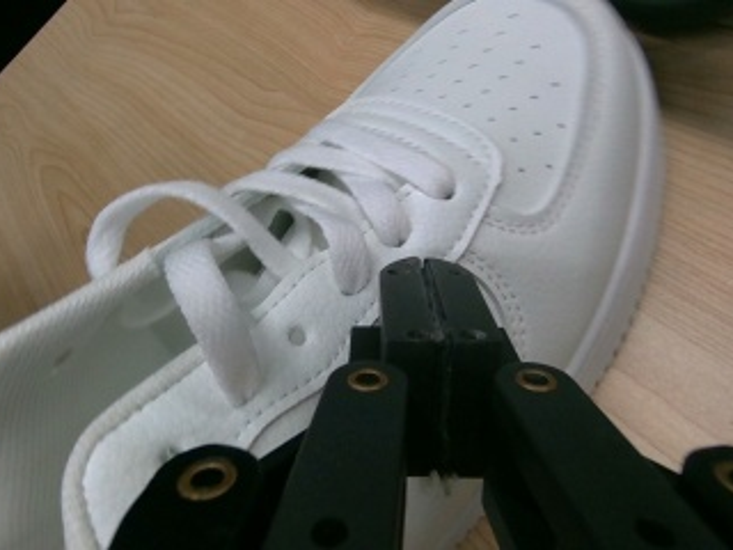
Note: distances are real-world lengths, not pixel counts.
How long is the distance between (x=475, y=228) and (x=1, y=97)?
0.47 meters

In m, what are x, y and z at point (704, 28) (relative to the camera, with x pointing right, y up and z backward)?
(0.123, 0.090, -0.176)

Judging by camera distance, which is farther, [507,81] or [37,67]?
[37,67]

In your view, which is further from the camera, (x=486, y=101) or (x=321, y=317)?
(x=486, y=101)

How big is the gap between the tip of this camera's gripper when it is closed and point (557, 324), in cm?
3.5

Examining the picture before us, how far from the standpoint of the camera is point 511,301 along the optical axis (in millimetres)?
114

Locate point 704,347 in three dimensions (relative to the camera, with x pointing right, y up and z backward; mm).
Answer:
(96, -21, -138)

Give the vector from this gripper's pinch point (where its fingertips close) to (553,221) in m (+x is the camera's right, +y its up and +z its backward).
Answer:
(0.034, 0.020, -0.010)

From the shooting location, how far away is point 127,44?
0.36 m

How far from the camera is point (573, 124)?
0.14 metres

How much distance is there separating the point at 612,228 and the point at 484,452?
0.08m

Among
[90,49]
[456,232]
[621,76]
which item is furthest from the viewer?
[90,49]

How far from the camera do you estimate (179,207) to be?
262mm

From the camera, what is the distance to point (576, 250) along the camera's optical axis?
0.399ft

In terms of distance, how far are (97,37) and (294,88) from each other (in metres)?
0.23

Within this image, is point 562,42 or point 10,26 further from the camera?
point 10,26

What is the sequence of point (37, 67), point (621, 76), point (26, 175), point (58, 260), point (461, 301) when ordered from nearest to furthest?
point (461, 301) < point (621, 76) < point (58, 260) < point (26, 175) < point (37, 67)

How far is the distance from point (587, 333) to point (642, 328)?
32 millimetres

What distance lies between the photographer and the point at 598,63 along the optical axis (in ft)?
0.50

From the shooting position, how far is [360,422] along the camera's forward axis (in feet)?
0.20

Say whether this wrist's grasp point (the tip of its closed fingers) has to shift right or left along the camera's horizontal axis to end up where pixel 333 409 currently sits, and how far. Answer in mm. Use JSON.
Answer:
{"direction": "left", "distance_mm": 17}

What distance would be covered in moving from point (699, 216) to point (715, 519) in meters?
0.13

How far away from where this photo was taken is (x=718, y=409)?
13.1 centimetres

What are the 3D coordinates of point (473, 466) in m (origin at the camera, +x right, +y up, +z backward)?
(0.017, -0.030, -0.077)

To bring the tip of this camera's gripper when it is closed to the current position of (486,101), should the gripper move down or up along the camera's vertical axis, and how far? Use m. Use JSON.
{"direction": "up", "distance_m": 0.062}

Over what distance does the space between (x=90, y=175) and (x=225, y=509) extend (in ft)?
1.04

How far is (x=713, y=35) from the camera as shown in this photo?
0.17 metres
